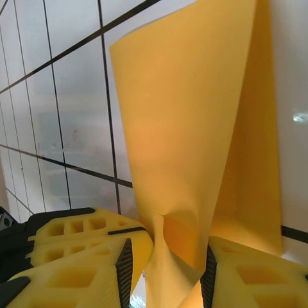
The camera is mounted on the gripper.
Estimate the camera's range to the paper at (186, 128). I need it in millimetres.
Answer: Looks like 119 millimetres.
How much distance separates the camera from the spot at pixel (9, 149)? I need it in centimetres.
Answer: The spot at pixel (9, 149) sits about 48.4 centimetres away.
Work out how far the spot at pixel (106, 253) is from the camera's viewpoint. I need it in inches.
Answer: It's about 3.0 inches away.
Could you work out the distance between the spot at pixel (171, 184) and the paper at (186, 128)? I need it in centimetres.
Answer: Estimated: 3.2 centimetres.
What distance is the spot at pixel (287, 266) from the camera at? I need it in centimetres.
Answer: Looks like 6.5 centimetres.
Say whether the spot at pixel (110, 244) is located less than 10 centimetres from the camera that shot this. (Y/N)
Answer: Y
